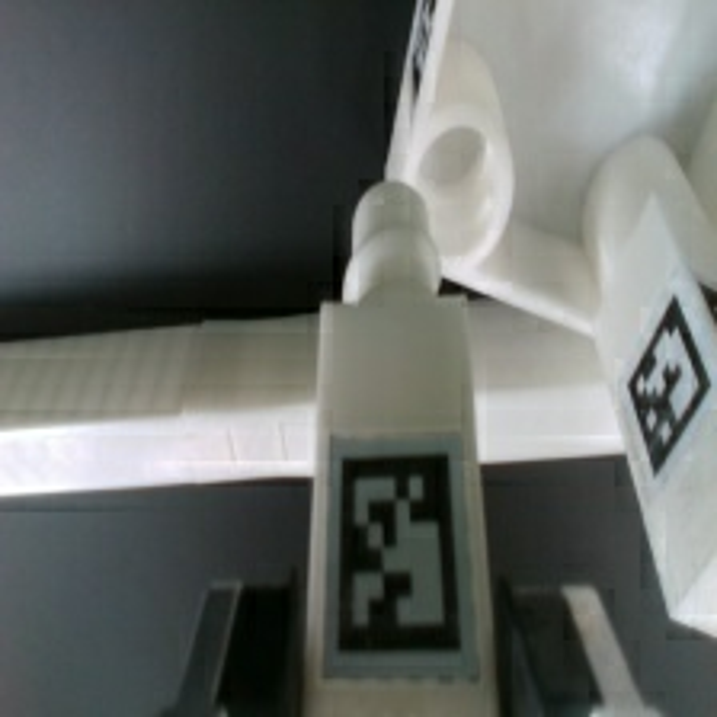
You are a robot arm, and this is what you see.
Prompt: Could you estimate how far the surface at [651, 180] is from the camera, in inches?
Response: I'd estimate 6.2 in.

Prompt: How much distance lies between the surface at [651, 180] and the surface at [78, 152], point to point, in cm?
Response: ~19.2 cm

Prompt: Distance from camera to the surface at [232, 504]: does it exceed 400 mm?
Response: No.

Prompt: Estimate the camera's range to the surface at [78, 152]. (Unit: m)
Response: 0.180 m from the camera.

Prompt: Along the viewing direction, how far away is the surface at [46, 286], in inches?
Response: Estimated at 8.0 in.

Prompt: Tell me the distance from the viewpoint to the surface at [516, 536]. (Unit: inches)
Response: Approximately 10.0 in.

